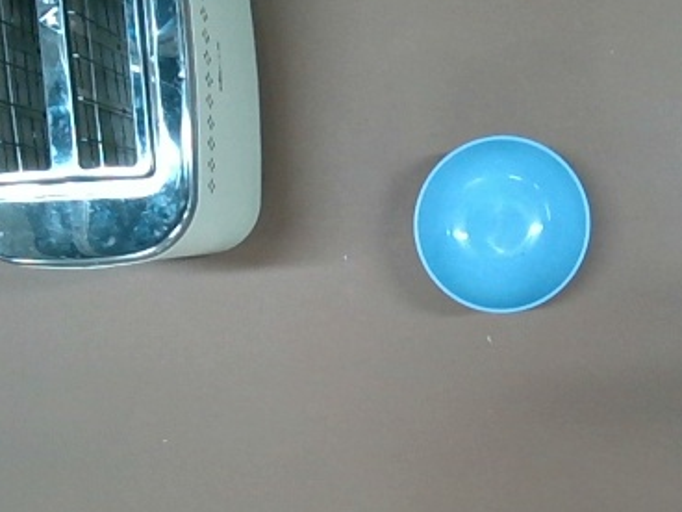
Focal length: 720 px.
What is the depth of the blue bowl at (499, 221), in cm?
57.3
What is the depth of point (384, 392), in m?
0.63
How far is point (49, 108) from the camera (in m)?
0.46
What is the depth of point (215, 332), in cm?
61.9
